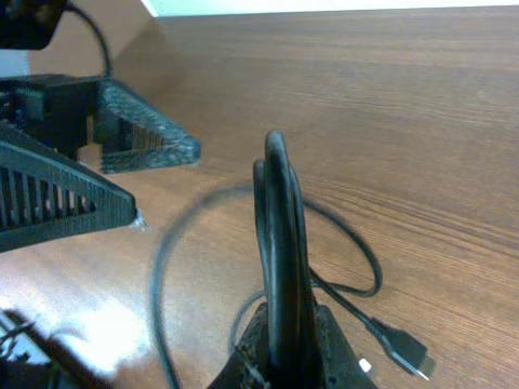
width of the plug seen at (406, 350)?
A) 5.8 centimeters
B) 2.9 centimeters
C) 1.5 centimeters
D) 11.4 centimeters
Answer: B
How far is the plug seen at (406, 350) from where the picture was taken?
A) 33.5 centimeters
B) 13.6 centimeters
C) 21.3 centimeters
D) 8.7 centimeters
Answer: A
